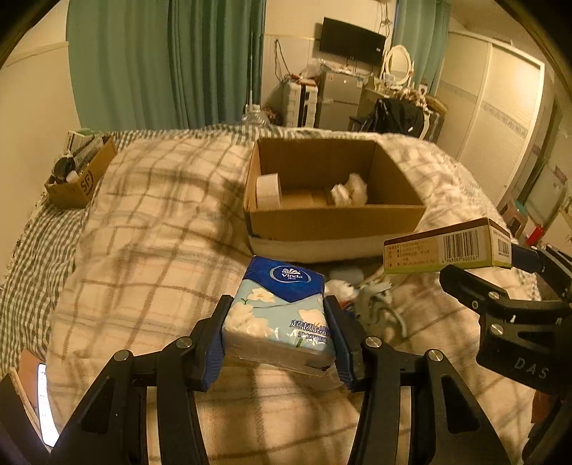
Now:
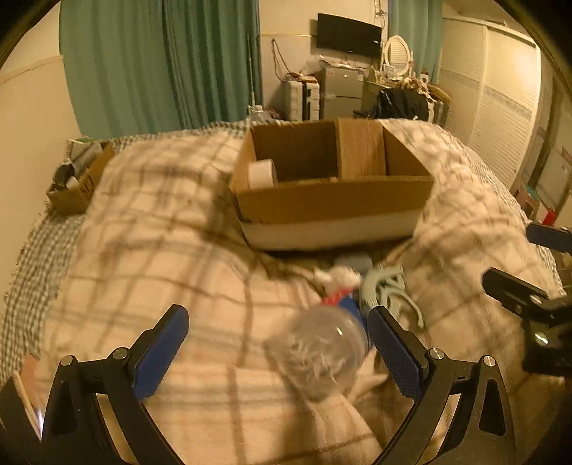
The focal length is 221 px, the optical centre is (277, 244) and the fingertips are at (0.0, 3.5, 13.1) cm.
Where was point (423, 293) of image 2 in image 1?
[407, 307]
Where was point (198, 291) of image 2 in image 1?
[214, 300]
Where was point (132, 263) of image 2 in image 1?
[147, 271]
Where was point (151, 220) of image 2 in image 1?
[163, 229]
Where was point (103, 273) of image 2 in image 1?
[118, 279]
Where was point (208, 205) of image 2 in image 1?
[216, 214]
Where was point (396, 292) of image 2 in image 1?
[384, 306]
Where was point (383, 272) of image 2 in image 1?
[373, 286]
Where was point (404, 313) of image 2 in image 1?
[390, 324]
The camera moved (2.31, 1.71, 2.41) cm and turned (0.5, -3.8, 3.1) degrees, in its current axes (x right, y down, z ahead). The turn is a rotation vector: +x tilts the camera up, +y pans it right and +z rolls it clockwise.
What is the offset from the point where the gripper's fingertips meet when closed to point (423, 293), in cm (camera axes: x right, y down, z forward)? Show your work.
Same point in image 1: (407, 307)
Lens distortion: too large to triangulate
Depth ≈ 17.7 cm
Right of the camera ≈ 14.3 cm
Down from the camera ≈ 4.8 cm
From the fingertips = (right, down, depth) − fingertips = (14.3, 4.8, 17.7) − (0.0, 3.5, 13.1) = (14.3, 1.3, 4.6) cm
Between the fingers? no
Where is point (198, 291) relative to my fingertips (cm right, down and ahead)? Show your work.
Same point in image 1: (214, 300)
Lens distortion: small
Corrected for the turn = (214, 300) rotated by (-0.5, 3.8, -3.1) degrees = (233, 304)
Parallax in x = 233 − 198 = 35 px
Pixels from centre = 233 − 277 = -44 px
Depth = (focal length × move right − pixels from centre × move ahead) / parallax = (221 × 2.31 − (-44) × 2.41) / 35 = (510.51 − (-106.04)) / 35 = 616.55 / 35 = 17.6 cm
Right of the camera ≈ -6.7 cm
Down from the camera ≈ 4.0 cm
From the fingertips = (right, down, depth) − fingertips = (-6.7, 4.0, 17.6) − (0.0, 3.5, 13.1) = (-6.7, 0.5, 4.5) cm
Between the fingers? no
